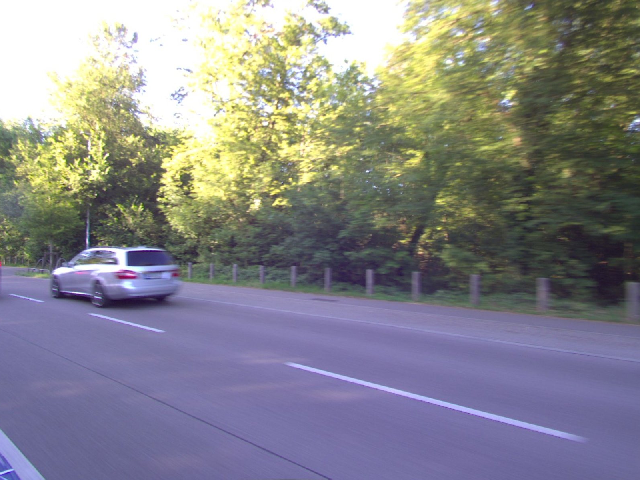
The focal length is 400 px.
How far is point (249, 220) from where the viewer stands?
2170cm

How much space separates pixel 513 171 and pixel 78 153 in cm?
2410

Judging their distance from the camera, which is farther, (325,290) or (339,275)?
(339,275)

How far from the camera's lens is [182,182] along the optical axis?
2830cm

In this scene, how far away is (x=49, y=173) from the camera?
74.6 ft

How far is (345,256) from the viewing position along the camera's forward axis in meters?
14.8

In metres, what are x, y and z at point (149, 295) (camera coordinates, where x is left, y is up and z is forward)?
(3.56, -1.12, 8.06)

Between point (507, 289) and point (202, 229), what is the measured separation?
1499 centimetres

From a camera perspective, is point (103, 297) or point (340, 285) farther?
point (340, 285)

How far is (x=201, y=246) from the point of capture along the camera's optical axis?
2118 centimetres

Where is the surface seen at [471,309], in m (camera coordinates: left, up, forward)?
(-3.84, -1.72, 10.57)

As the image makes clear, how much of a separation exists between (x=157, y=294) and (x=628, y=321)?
9868 millimetres

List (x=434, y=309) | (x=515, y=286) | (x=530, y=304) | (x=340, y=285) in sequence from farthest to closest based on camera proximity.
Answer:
1. (x=340, y=285)
2. (x=515, y=286)
3. (x=530, y=304)
4. (x=434, y=309)

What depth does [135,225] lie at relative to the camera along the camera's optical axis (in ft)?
75.3

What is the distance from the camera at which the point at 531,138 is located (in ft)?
37.1

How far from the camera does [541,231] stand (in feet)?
37.8

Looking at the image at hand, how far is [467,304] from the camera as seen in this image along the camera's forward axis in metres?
11.7

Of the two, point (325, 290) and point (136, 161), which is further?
point (136, 161)

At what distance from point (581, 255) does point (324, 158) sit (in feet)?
36.8

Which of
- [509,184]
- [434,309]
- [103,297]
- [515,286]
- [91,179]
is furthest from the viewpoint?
[91,179]

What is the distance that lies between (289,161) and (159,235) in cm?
919

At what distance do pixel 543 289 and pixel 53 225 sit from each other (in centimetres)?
2373

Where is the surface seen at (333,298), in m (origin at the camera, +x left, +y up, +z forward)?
(-0.42, -1.79, 12.62)
